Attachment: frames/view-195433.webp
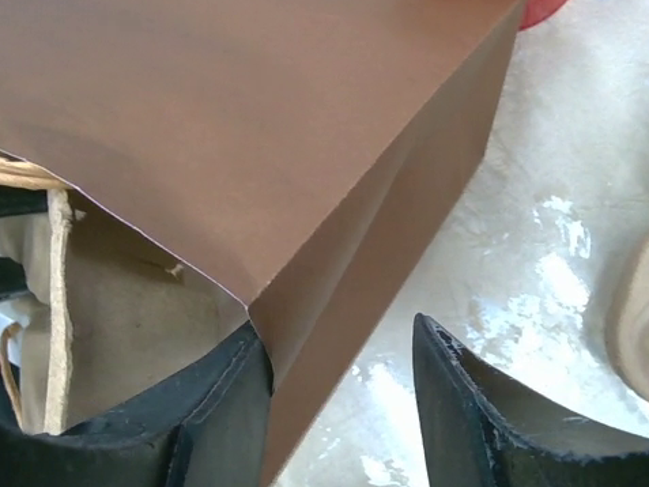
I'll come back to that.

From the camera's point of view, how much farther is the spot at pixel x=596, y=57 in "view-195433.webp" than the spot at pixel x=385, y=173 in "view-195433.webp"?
18.4 centimetres

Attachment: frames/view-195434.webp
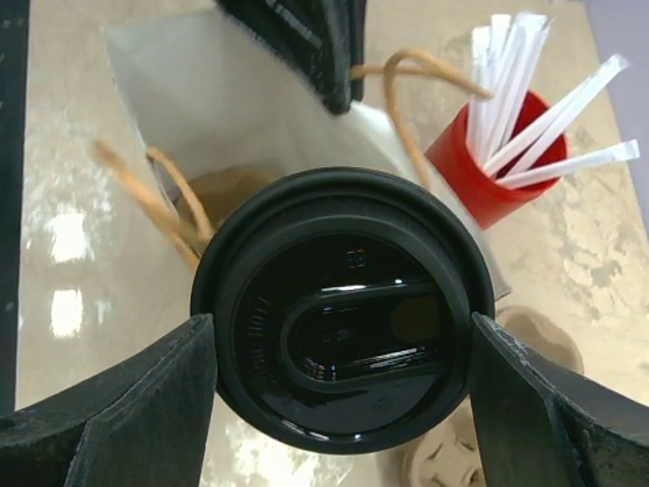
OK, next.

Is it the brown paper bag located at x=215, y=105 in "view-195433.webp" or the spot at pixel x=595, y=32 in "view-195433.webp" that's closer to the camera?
The brown paper bag located at x=215, y=105 in "view-195433.webp"

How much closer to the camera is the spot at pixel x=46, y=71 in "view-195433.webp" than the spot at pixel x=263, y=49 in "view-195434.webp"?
10.7 centimetres

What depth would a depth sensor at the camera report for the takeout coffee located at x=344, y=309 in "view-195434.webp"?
14.4 centimetres

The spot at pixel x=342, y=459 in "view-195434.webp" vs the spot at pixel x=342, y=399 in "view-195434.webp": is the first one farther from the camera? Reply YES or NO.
YES

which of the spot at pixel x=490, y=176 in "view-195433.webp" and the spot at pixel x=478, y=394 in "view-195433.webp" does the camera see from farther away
The spot at pixel x=490, y=176 in "view-195433.webp"

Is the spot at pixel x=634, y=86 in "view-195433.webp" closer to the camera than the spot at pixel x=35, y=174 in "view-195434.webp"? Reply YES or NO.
YES

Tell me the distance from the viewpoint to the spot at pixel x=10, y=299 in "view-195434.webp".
48.5 centimetres

